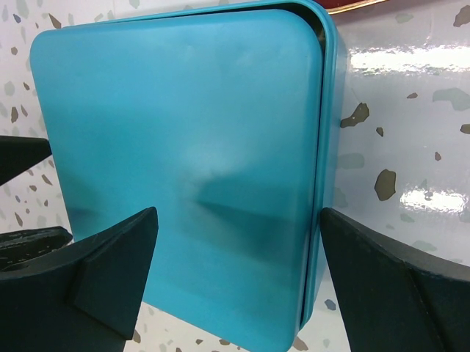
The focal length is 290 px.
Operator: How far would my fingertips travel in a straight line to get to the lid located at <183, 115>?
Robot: Close to 5.8 centimetres.
